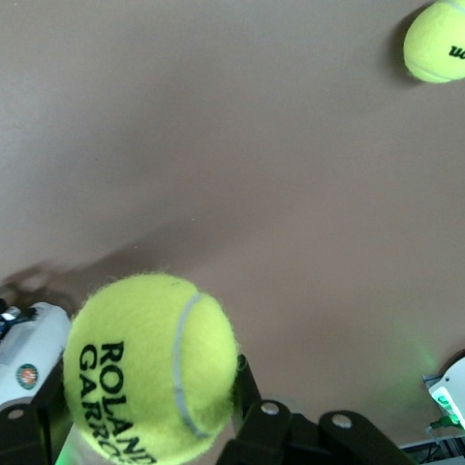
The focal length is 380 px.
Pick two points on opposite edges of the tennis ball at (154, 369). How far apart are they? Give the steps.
Actual span ≈ 5.9 cm
Edges: (64, 369), (235, 369)
Span in the image = 235 - 64 = 171 px
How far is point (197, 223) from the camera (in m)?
0.473
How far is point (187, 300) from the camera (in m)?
0.133
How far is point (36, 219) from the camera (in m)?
0.486
